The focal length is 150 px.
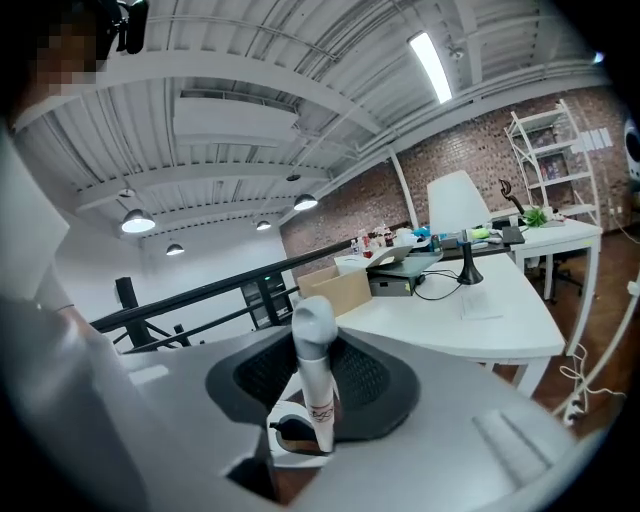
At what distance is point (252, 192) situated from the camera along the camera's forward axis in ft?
12.976

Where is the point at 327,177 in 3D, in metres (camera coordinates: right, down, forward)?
(0.306, -2.048, 3.878)

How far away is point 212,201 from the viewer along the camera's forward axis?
3529 millimetres

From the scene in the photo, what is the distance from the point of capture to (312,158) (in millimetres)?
3177

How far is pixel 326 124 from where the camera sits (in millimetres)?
2135

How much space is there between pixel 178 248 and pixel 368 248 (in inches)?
182.28

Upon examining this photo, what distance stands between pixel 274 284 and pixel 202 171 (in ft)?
17.106

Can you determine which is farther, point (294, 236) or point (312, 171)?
point (294, 236)

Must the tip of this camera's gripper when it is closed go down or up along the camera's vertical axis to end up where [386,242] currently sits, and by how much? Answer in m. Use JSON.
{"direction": "up", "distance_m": 0.128}

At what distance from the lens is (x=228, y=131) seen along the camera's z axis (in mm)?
1382

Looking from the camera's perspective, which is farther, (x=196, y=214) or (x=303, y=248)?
(x=303, y=248)

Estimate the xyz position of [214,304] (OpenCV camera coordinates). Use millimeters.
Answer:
(-3547, 1825, 4532)

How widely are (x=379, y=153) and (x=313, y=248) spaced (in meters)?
3.589

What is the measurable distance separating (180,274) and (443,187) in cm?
626.3

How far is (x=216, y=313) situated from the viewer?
4503mm

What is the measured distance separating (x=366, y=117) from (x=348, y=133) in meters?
0.622

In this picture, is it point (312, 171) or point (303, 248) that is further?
point (303, 248)

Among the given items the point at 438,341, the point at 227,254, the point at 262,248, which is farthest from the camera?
the point at 262,248

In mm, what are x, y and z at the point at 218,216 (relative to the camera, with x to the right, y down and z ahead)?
(-3481, -1274, 4762)

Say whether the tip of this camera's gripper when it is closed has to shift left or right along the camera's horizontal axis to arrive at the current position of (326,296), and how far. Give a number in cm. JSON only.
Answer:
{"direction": "right", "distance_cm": 4.2}

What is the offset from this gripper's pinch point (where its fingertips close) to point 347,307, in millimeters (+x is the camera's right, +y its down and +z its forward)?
(120, 148, 416)

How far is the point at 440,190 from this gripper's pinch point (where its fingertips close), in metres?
0.533

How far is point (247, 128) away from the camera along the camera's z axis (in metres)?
1.458

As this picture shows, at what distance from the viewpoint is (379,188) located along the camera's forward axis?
3.064 m

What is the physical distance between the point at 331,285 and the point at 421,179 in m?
3.070

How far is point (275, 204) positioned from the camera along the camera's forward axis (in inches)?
193.26

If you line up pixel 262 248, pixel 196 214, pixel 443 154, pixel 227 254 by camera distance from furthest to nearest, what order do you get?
1. pixel 262 248
2. pixel 227 254
3. pixel 196 214
4. pixel 443 154
